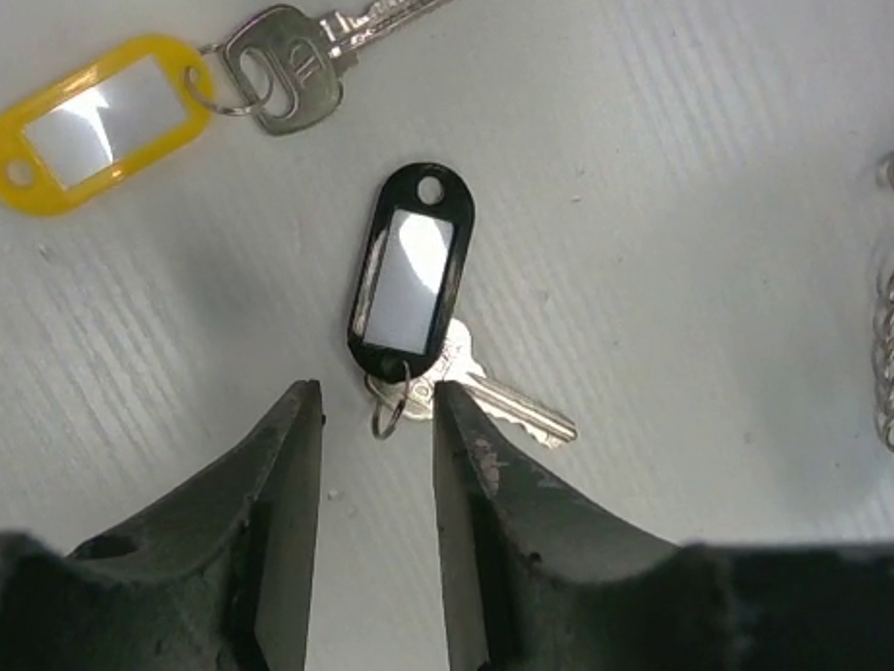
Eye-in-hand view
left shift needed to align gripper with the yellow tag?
yes
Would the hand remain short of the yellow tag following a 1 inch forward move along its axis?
yes
